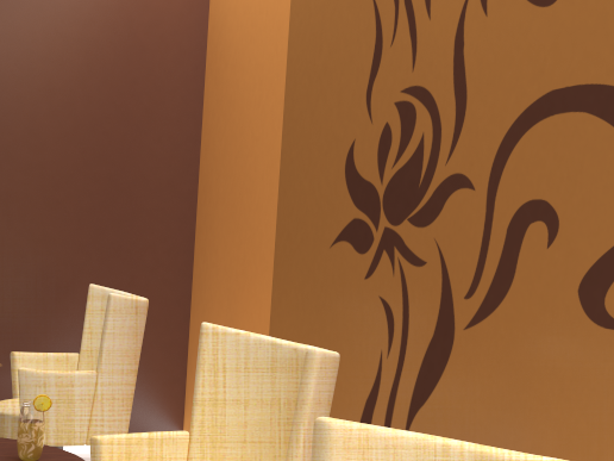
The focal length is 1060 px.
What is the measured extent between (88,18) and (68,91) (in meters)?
0.43

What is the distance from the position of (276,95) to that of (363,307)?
150cm

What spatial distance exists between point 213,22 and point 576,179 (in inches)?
154

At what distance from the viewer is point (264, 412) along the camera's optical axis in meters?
3.20

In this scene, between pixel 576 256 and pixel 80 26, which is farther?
pixel 80 26

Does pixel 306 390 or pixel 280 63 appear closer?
pixel 306 390

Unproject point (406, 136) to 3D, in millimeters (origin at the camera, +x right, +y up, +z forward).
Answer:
(340, 320, 3620)

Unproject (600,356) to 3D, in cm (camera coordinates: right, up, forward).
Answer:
(70, -30, 250)

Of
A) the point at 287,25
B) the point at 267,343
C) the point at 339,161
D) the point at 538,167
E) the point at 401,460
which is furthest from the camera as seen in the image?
the point at 287,25

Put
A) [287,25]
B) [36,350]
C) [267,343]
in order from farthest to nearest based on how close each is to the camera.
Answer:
[36,350] → [287,25] → [267,343]

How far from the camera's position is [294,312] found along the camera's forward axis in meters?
4.57

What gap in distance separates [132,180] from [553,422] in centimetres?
396

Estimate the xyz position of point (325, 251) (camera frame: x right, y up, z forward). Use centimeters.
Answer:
(8, -9, 427)

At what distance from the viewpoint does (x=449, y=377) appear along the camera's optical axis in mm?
3206

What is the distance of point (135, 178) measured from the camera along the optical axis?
6.18 m

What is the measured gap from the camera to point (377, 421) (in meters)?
3.68

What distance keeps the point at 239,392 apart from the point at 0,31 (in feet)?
11.2

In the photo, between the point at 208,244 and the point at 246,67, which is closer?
the point at 246,67

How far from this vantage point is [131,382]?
476 centimetres

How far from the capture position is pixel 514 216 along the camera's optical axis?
292 centimetres

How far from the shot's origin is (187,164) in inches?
248

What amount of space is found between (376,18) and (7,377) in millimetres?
3212

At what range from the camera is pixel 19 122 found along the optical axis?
595cm
